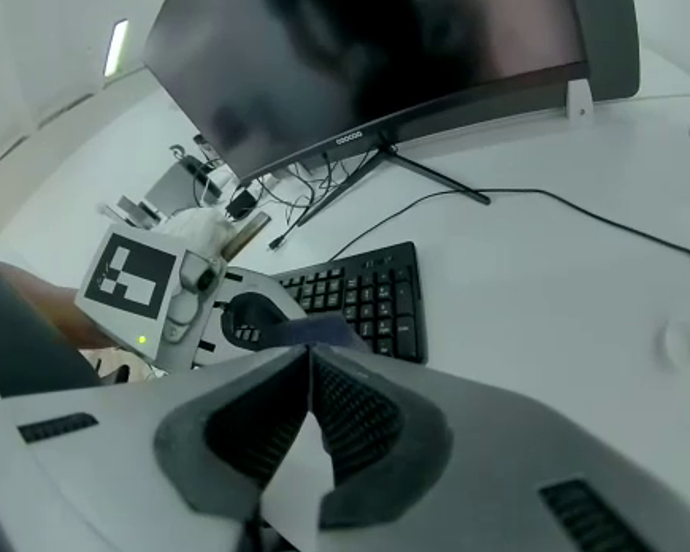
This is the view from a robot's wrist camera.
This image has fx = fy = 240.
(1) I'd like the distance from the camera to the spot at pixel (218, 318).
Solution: 7.2 inches
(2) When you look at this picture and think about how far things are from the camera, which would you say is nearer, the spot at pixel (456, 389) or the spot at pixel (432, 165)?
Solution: the spot at pixel (456, 389)
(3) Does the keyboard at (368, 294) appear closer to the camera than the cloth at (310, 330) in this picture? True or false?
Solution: false
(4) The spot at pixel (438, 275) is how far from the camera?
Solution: 10.1 inches
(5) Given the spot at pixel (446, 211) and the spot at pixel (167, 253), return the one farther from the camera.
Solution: the spot at pixel (446, 211)
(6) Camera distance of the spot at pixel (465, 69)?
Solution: 7.3 inches
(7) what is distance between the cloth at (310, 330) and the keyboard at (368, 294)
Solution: 4.0 inches
